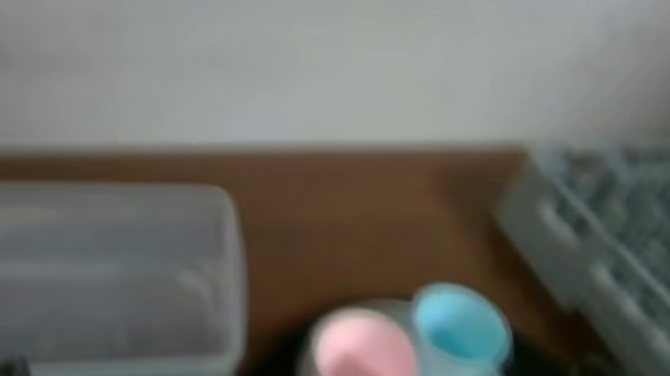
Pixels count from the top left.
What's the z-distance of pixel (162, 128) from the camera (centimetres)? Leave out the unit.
70.0
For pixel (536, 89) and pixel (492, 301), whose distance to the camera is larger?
pixel (536, 89)
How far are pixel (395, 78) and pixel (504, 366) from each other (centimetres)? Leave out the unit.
39.2
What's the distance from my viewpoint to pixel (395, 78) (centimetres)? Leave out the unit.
74.3
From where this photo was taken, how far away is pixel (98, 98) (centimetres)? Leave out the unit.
65.1
